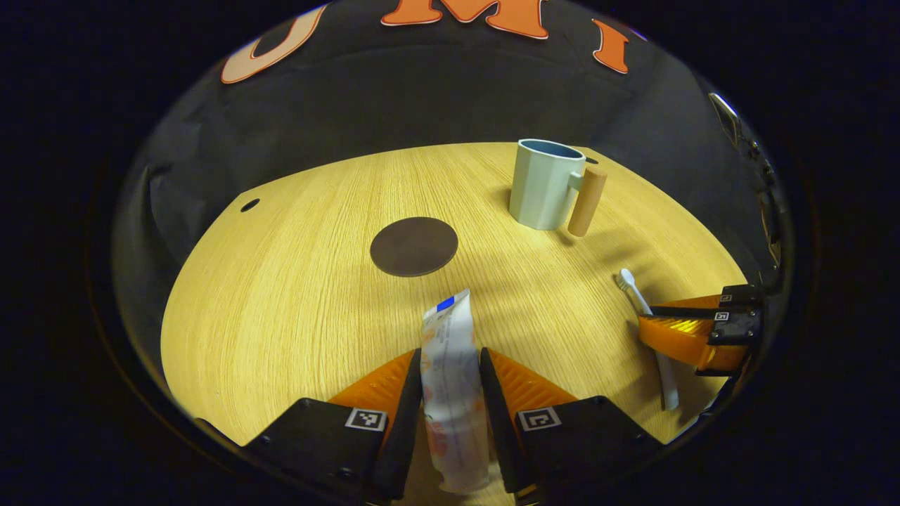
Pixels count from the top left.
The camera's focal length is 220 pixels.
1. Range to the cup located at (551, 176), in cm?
18.6cm.
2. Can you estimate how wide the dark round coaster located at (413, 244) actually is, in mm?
91mm.
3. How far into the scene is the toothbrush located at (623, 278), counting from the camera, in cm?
17.6cm.
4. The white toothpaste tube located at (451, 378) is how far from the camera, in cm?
10.7cm.
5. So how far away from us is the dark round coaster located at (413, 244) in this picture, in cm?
22.7cm.
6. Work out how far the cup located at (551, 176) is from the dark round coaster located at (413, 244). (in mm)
158mm.
